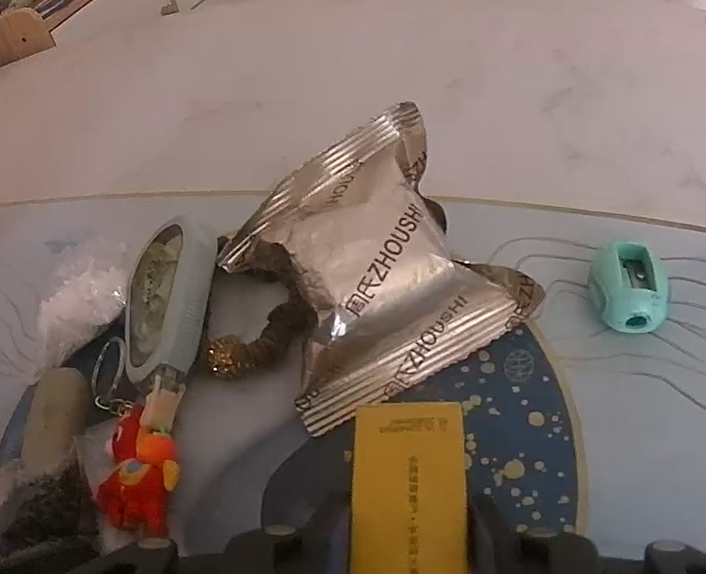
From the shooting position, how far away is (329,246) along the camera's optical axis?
0.631ft

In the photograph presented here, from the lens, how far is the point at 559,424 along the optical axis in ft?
0.59

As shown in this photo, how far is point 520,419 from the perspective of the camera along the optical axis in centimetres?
18.3

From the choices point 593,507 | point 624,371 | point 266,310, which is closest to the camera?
point 593,507

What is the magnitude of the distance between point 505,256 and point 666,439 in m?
0.10

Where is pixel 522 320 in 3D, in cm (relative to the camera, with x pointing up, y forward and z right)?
(-1.2, 21.0, 6.3)

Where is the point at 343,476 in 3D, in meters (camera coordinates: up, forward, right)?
(-0.061, 0.183, -0.004)

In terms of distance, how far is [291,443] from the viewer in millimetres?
196

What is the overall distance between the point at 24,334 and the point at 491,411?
23.9cm

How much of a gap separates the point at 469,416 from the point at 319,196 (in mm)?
92

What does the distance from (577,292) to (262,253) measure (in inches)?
4.69

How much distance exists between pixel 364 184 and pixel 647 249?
10.6cm

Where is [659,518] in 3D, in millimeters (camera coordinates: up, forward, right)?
(-69, 149, 93)

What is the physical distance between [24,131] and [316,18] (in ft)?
0.94

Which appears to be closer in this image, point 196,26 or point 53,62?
point 196,26

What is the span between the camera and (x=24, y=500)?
17.4cm

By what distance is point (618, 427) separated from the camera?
0.17 meters

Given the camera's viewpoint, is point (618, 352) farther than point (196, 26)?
No

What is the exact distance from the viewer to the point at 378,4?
45.1 cm

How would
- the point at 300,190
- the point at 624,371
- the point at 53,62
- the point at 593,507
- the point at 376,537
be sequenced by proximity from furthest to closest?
the point at 53,62, the point at 300,190, the point at 624,371, the point at 593,507, the point at 376,537

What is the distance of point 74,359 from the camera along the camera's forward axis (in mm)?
238

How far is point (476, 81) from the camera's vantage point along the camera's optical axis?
0.33 metres

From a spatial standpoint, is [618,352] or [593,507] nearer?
[593,507]
